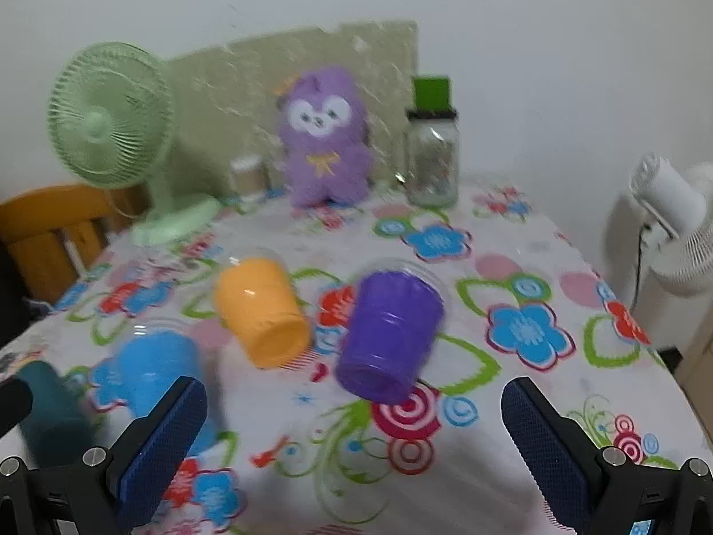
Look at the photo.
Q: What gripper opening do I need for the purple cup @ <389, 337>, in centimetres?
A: 6.0 cm
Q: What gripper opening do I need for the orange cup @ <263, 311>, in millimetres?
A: 61 mm
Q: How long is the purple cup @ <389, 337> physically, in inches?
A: 3.6 in
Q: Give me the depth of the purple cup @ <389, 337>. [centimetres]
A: 21.6 cm
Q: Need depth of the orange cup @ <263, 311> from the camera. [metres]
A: 0.250 m
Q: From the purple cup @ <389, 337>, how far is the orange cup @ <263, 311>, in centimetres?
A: 9.5 cm
